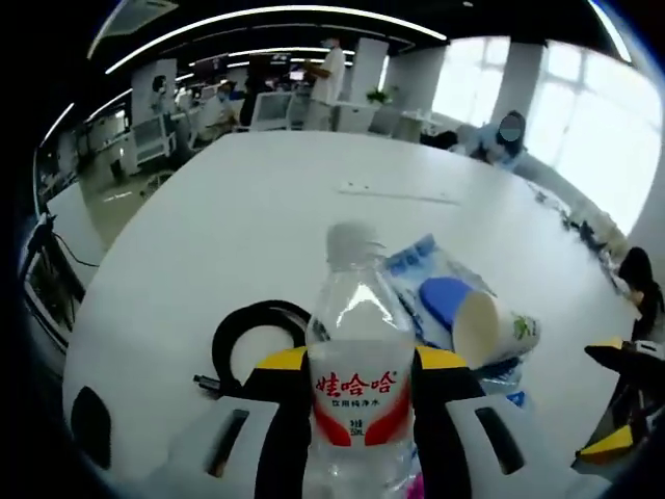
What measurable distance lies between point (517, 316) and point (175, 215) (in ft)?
1.667

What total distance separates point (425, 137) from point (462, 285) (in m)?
2.610

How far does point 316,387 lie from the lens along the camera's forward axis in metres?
0.085

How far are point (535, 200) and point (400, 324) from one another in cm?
113.3

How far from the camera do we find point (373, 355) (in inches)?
3.29

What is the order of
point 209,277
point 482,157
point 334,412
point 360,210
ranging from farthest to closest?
point 482,157, point 360,210, point 209,277, point 334,412

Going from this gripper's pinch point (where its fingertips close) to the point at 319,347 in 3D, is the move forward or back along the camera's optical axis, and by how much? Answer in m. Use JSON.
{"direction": "back", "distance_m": 0.035}

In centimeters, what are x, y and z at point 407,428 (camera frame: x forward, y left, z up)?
(8.1, -2.6, -8.4)

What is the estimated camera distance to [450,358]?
8.5cm

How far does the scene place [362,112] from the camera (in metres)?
2.451

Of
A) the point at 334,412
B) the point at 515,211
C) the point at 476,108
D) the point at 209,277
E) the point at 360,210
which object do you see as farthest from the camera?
the point at 476,108

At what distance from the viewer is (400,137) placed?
8.476 feet

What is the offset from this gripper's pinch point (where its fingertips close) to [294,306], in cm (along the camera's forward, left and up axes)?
(8.1, 5.6, 0.2)

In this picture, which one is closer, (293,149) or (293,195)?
(293,195)

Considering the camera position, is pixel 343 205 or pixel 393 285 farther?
pixel 343 205

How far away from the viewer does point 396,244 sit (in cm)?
31.9

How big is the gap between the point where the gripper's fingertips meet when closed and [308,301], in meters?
0.110

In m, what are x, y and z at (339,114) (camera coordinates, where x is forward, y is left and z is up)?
(2.475, 0.207, 1.861)

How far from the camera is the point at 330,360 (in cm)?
8.5

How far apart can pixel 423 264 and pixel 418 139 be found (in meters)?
2.786

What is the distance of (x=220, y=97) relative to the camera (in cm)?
170.4

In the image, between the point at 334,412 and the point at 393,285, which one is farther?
the point at 393,285

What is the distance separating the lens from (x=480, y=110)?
7.765 ft

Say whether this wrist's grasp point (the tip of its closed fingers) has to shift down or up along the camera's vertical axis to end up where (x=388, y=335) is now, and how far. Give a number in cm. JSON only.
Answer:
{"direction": "up", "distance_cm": 1.8}

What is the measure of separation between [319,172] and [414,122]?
270.7cm

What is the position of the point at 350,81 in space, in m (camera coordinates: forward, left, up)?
(3.885, 0.099, 3.992)

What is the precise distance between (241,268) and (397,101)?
217.04 inches
